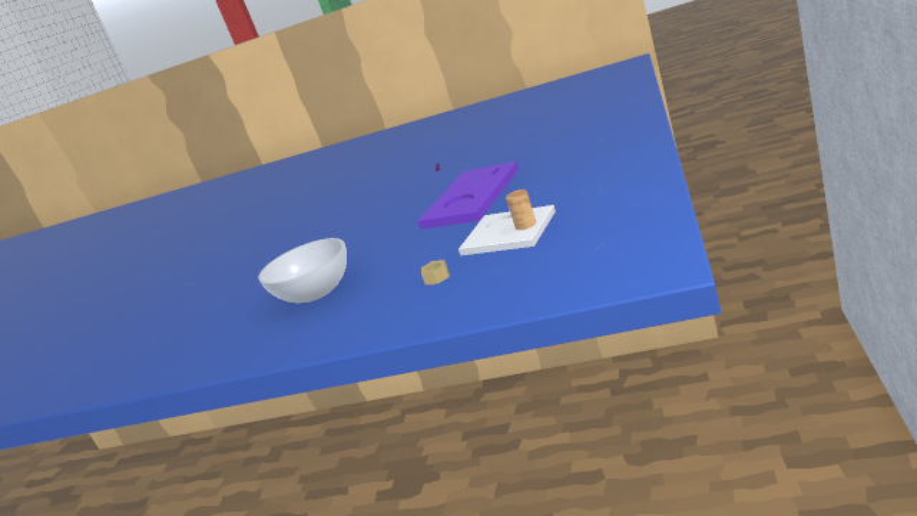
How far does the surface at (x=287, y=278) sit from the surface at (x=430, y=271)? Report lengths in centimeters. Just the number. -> 19.8
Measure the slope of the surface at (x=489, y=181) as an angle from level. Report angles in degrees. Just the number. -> 2
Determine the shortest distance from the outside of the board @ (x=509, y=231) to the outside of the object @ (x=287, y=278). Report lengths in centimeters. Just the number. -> 12.5
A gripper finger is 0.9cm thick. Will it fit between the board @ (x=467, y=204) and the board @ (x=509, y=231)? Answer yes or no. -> yes
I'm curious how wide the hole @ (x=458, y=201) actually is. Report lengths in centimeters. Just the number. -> 4.0
